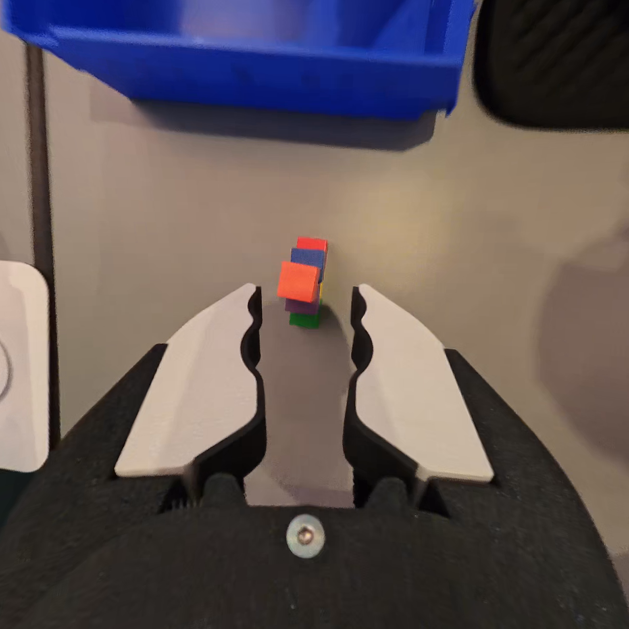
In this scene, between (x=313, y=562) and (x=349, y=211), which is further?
(x=349, y=211)

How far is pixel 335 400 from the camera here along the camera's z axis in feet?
1.034

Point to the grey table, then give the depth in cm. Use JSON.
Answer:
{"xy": [182, 214], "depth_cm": 30.5}

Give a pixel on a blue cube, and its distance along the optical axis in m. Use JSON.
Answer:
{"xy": [308, 256], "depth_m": 0.251}

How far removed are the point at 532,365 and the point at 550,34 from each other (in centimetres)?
26.0

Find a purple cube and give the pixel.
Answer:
[301,305]

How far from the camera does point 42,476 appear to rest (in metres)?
0.060

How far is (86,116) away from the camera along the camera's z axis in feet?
0.983

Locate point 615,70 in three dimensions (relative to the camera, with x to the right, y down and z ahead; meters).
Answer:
(0.223, -0.181, 0.241)

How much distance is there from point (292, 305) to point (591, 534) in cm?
21.4

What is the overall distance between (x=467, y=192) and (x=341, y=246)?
0.382 ft

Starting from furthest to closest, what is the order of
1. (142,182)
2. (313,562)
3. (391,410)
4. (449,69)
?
(142,182) > (449,69) > (391,410) > (313,562)

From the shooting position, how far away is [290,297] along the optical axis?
0.230 metres

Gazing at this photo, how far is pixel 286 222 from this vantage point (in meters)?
0.297

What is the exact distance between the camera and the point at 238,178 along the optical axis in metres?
0.295

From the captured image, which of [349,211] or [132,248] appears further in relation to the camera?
[132,248]

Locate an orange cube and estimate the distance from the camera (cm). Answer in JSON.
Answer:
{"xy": [298, 280], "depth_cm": 22.8}

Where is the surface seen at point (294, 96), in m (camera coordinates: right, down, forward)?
(-0.016, -0.170, 0.250)

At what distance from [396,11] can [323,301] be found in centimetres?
24.6

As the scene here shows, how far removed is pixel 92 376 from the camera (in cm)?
33.6

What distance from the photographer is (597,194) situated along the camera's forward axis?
27.1cm
